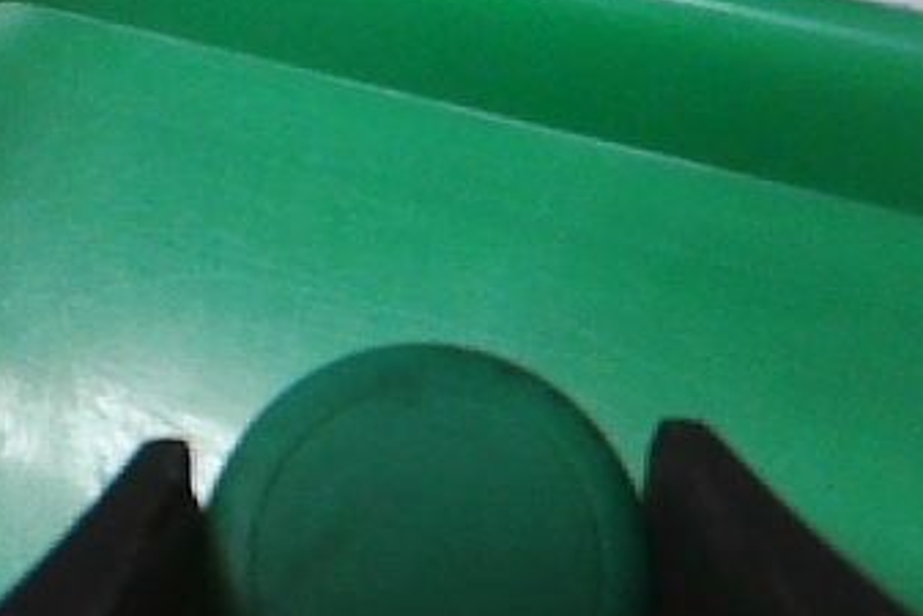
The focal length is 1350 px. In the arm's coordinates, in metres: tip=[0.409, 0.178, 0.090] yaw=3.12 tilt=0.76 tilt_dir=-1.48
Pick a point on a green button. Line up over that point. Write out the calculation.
Green button: pixel (431, 548)
Where the gripper would land: (447, 538)
Gap right in the picture: about -0.001 m
Gap up in the picture: about -0.001 m
Picture right, in the arm's axes = (cos(yaw), sin(yaw)) = (cos(3.12), sin(3.12)) = (-1.000, 0.022)
Picture up, in the arm's axes = (-sin(yaw), cos(yaw)) = (-0.022, -1.000)
Move = gap right * picture right + gap up * picture up = -0.001 * (-1.000, 0.022) + (-0.001) * (-0.022, -1.000) = (0.001, 0.001) m
Target = tip + move = (0.409, 0.178) + (0.001, 0.001) = (0.410, 0.179) m
Distance to move = sqrt(0.001^2 + 0.001^2) = 0.001 m
Lined up before the move (within 0.02 m)? 0.001 < 0.02, so yes
